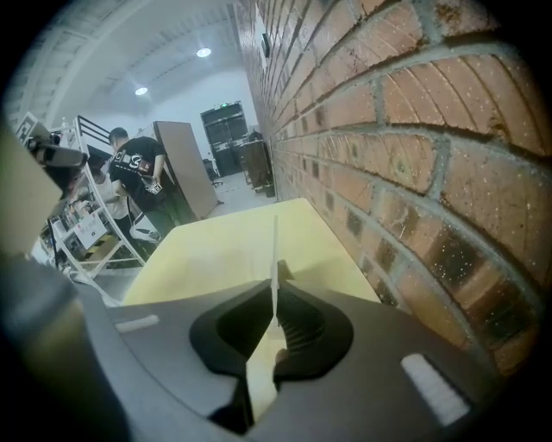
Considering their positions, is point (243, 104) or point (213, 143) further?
point (213, 143)

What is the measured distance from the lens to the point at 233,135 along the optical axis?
175.75 inches

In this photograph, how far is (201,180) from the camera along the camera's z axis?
7.635ft

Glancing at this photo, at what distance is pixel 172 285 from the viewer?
24.7cm

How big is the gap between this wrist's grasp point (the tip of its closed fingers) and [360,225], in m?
0.172

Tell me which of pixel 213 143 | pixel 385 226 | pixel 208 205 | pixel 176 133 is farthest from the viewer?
pixel 213 143

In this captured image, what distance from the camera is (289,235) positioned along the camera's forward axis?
33.9 cm

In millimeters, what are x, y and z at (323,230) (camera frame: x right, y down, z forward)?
(126, 37, 327)

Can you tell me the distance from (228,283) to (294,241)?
0.180m

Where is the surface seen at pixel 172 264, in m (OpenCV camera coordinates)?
(-0.304, 0.141, 0.310)

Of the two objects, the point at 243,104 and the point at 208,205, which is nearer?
the point at 208,205

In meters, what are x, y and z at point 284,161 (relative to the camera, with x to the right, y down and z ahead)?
(0.056, -0.360, 0.816)

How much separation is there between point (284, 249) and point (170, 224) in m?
1.568

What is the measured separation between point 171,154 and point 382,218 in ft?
8.104

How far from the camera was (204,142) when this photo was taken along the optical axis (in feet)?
14.154

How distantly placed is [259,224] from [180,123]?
8.953 ft

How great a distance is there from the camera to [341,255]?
248 mm

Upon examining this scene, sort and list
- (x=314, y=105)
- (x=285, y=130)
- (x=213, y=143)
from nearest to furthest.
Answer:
(x=314, y=105) < (x=285, y=130) < (x=213, y=143)

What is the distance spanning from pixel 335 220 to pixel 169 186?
162.5cm

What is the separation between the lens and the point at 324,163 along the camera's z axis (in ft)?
0.876

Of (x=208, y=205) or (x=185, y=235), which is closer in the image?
(x=185, y=235)

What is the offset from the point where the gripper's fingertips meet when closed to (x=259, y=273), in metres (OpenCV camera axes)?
(-0.027, 0.063, 0.147)

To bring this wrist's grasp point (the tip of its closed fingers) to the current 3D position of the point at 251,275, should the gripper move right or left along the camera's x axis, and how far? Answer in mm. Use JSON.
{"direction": "left", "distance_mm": 42}

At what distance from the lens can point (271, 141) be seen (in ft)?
4.219

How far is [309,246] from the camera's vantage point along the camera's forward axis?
11.50 inches

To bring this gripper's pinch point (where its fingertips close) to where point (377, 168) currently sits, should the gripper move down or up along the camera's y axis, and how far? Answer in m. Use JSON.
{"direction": "up", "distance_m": 0.110}

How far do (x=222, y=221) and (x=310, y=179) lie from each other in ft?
1.154
